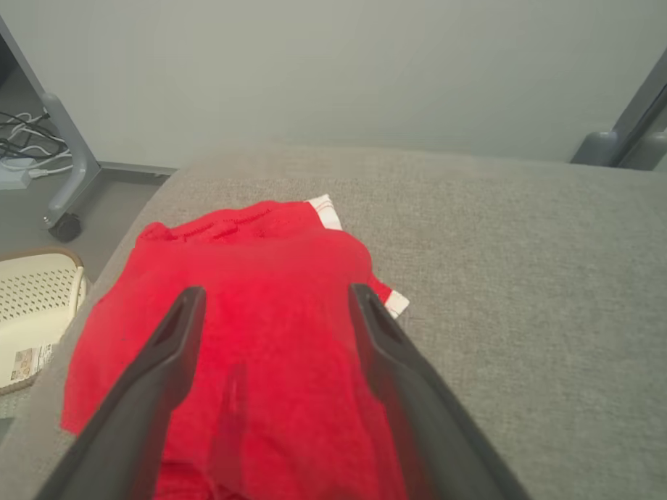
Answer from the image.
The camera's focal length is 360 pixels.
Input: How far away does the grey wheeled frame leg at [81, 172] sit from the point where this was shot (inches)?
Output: 29.5 in
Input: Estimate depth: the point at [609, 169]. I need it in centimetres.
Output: 30.8 cm
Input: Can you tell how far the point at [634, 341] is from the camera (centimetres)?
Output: 19.8 cm
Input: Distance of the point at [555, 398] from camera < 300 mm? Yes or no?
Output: yes
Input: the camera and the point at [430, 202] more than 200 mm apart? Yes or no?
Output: yes
